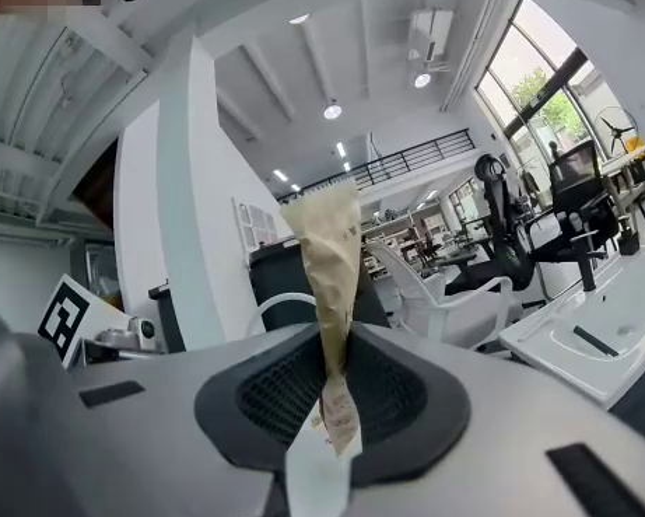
Q1. What's the camera depth reading for the point at column 337, row 91?
A1. approximately 451 centimeters

Q2. Who is nearer to the camera, the point at column 407, row 184 or the point at column 300, row 301?
A2. the point at column 300, row 301

Q3. what is distance of the point at column 433, row 94 to the camera
A3. approximately 467 centimeters

Q4. Depth reading at the point at column 181, row 126?
A4. approximately 69 centimeters

Q5. What's the z-distance of the point at column 326, row 292 from the camera?
A5. approximately 10 centimeters

Q6. Estimate depth: the point at column 235, row 97.
A6. approximately 406 centimeters

